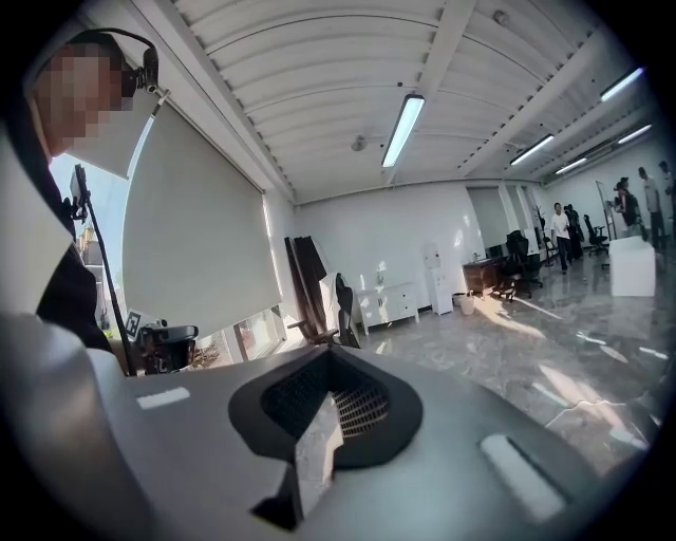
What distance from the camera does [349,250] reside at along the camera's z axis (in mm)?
3237

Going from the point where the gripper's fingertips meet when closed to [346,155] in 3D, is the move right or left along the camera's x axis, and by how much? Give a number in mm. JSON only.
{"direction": "right", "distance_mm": 225}

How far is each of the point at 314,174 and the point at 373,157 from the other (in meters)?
1.08

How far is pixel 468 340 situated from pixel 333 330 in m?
1.75

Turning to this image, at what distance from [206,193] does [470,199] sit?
5059 mm

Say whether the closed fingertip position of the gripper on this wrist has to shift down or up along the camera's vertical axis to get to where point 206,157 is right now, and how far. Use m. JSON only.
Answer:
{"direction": "up", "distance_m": 1.099}

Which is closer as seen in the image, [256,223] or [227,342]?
[227,342]

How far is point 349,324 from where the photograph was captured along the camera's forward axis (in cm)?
143.4

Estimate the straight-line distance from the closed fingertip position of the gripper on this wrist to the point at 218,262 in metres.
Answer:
1.44

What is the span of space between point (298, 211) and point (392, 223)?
2033mm

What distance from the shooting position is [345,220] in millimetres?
3264

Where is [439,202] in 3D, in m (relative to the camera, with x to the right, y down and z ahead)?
(2.455, -1.548, 3.135)

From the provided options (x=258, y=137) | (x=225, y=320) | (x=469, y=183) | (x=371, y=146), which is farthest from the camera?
(x=469, y=183)

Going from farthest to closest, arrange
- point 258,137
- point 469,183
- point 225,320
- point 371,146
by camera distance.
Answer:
point 469,183, point 371,146, point 258,137, point 225,320

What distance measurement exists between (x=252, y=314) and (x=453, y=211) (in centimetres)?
435.3

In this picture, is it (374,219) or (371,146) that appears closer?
(371,146)

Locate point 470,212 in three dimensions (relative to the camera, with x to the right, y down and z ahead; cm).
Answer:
(333.2, -137.4, 307.0)

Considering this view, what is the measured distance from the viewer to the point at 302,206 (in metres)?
3.33

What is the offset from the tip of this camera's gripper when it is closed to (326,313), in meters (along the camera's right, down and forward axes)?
(-0.063, 0.416, 1.565)

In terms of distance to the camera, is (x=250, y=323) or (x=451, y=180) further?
(x=451, y=180)

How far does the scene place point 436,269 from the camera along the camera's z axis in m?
2.67

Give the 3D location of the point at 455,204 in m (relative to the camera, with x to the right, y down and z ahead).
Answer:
(2.904, -1.543, 3.105)

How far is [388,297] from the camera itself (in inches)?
105.58

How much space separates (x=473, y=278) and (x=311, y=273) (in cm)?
323.2

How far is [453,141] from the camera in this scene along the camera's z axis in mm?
1935

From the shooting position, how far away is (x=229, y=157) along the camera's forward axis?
1397mm

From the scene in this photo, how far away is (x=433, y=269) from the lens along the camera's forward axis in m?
2.70
